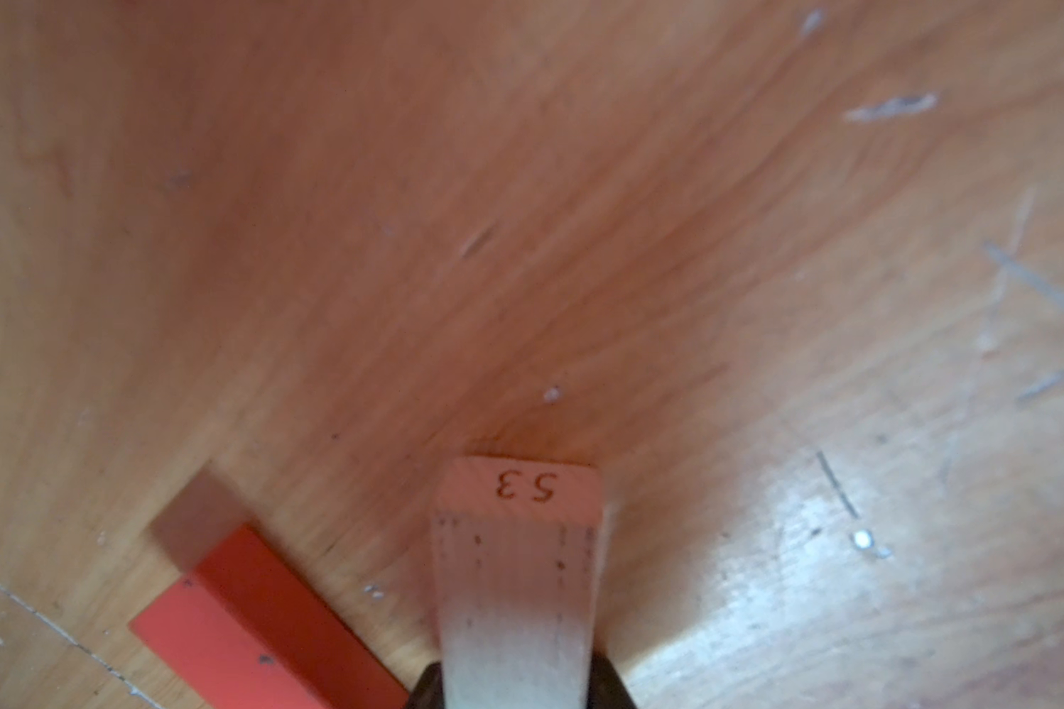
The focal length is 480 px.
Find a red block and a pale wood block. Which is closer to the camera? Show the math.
Red block: at (243, 631), depth ≈ 9.4 cm
Pale wood block: at (517, 539), depth ≈ 6.8 cm
Compare the depths: 6.8 < 9.4
Answer: pale wood block
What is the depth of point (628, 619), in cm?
8.9
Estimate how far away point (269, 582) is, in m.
0.100
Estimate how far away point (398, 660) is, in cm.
10.9
